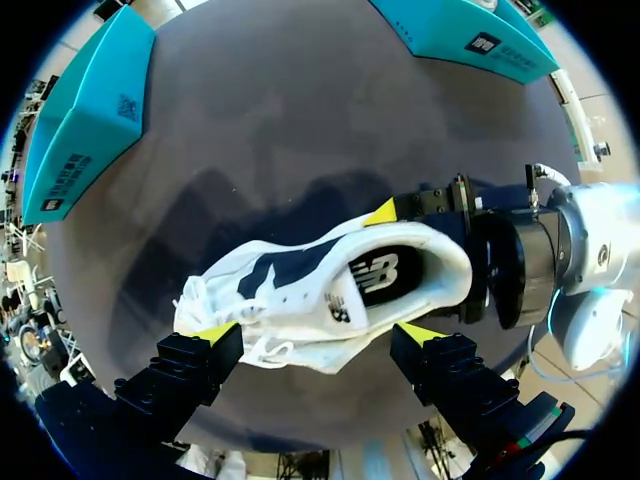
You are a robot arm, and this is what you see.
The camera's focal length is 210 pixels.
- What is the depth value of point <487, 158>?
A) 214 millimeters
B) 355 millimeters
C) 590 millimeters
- A
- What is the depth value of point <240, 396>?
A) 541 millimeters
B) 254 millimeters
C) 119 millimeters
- B
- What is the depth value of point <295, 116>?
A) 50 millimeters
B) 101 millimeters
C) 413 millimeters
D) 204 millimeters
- D
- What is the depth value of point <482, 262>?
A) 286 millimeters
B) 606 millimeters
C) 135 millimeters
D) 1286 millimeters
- C
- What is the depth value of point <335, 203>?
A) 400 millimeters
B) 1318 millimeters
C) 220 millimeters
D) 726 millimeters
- C
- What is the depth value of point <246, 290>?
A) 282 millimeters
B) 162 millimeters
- B
